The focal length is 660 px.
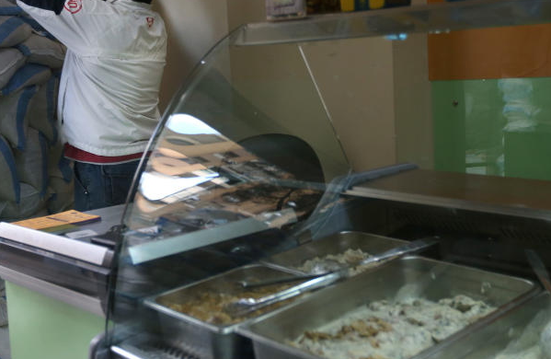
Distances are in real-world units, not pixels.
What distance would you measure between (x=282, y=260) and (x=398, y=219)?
284 millimetres

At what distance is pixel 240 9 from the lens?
286cm

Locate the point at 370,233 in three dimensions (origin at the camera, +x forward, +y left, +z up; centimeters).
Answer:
(144, -20, -11)

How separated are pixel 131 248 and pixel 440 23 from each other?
661mm

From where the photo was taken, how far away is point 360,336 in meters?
1.07

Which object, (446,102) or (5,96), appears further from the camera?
(5,96)

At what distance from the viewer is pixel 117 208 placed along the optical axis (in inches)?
67.9

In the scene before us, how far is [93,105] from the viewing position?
2.57 meters

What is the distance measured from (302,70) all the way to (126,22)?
4.02 ft

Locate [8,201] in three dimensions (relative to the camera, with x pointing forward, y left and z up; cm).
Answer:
(273, 112, -9)

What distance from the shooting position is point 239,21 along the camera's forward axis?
2.87 metres

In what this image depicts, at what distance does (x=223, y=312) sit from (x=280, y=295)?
106mm

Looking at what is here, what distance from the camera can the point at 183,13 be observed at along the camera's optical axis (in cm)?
310

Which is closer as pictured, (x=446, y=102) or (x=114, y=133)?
(x=446, y=102)

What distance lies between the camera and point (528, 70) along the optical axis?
1.23 metres

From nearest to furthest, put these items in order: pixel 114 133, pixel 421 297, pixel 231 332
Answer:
pixel 231 332 < pixel 421 297 < pixel 114 133

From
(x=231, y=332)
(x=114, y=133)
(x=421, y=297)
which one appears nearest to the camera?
(x=231, y=332)

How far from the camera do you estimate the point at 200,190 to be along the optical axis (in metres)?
1.33

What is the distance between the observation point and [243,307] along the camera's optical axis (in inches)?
44.1

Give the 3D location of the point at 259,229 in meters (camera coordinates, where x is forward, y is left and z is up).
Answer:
(1.37, 0.03, -0.10)

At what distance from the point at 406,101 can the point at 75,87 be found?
162 centimetres

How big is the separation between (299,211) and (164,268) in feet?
1.17

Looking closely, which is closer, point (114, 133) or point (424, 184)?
point (424, 184)
